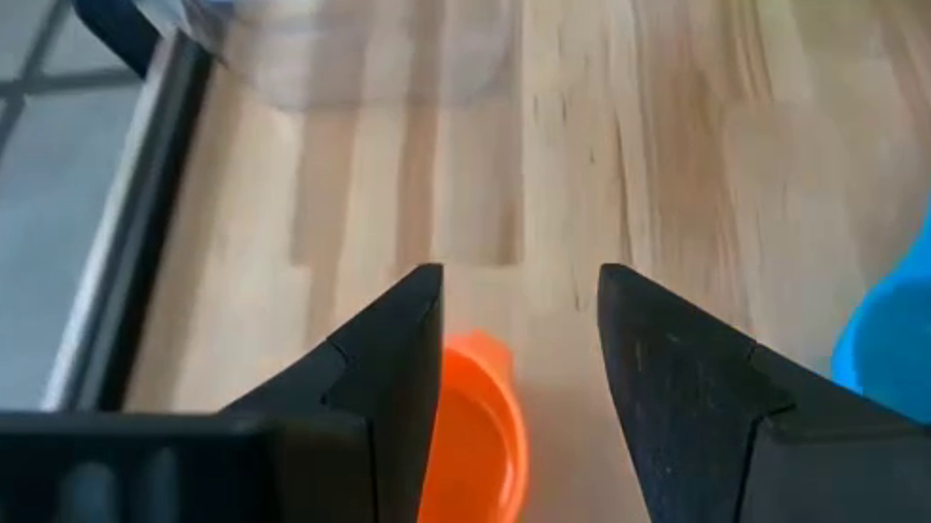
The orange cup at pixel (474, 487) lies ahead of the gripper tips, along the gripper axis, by 0.082 metres.
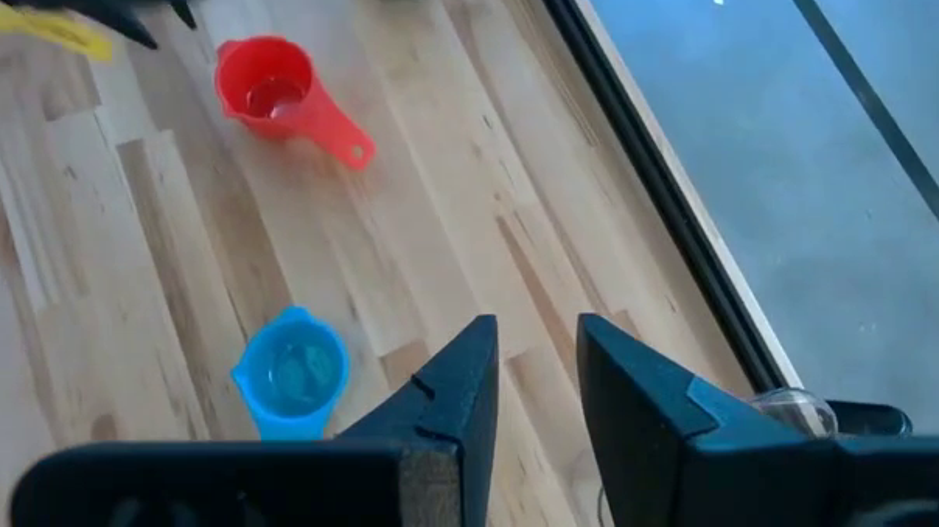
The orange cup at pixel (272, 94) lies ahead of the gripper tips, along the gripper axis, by 0.365 metres.
